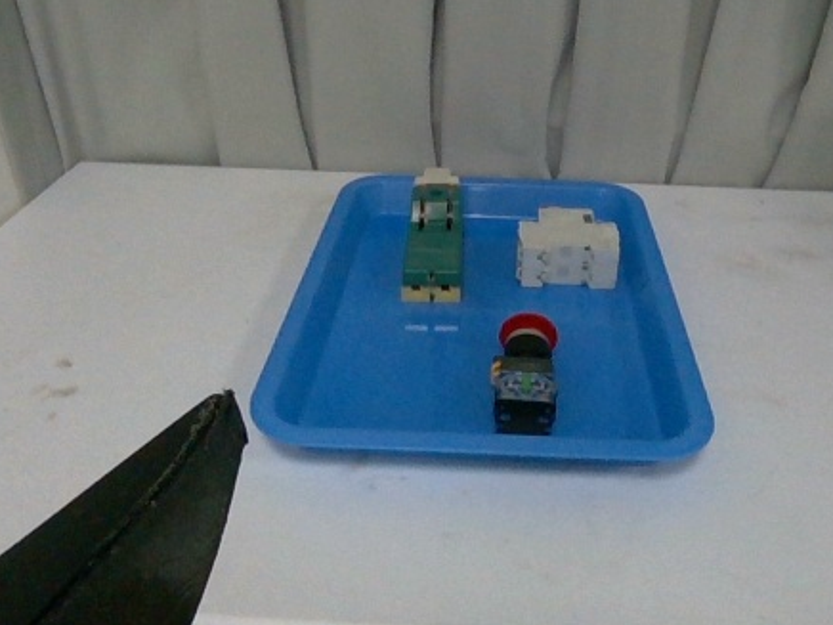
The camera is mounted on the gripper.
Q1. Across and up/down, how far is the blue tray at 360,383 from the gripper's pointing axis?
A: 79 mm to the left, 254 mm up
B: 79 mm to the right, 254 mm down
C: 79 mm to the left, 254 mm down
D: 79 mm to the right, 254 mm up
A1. C: 79 mm to the left, 254 mm down

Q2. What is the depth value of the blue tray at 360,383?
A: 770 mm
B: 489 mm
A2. B: 489 mm

